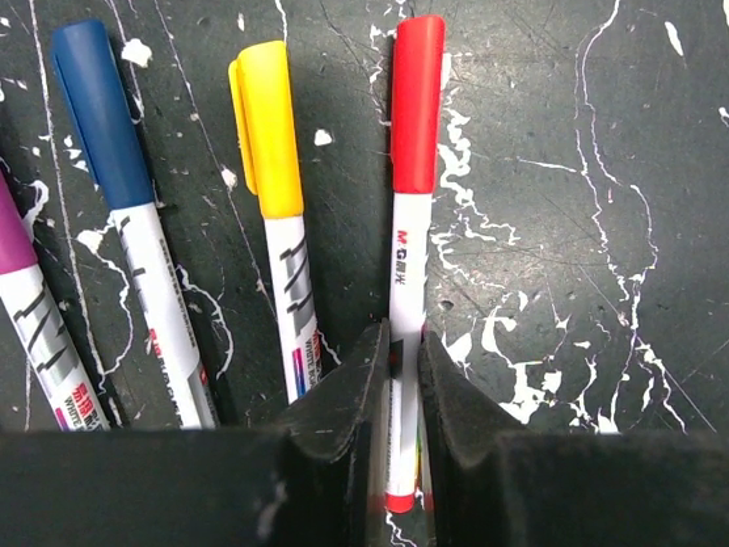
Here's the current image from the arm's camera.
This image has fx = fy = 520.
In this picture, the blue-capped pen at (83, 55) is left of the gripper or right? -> left
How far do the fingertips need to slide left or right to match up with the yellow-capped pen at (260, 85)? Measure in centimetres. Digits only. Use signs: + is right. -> -3.4
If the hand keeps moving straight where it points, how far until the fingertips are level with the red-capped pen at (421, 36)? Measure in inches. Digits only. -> 1.5
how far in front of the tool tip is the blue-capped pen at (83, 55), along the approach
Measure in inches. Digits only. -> 1.1
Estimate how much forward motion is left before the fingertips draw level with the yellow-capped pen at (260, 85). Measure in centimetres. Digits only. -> 2.9
